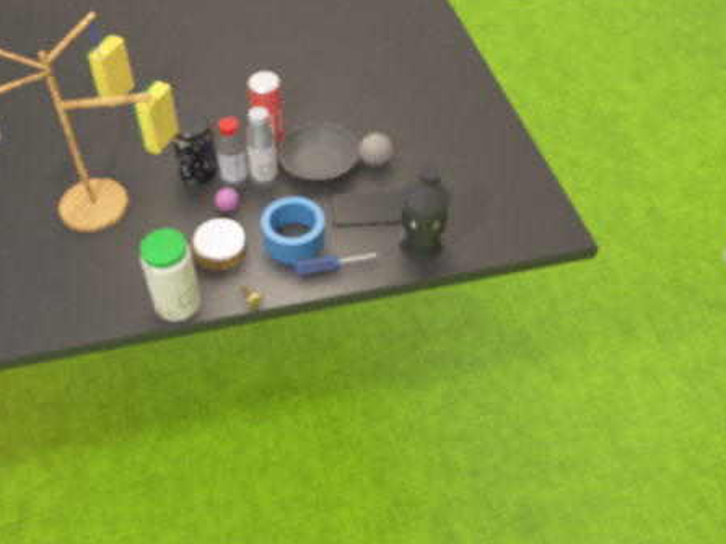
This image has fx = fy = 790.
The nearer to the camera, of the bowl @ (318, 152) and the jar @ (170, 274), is the jar.
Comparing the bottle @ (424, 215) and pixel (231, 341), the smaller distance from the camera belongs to the bottle @ (424, 215).
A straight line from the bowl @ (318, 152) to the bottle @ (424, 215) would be thirty-one centimetres long.
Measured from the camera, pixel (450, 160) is one hundred forty centimetres away.
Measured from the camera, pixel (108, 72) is one hundred twenty-one centimetres away.
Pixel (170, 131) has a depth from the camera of one hundred eleven centimetres.
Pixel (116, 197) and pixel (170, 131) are twenty-five centimetres apart.
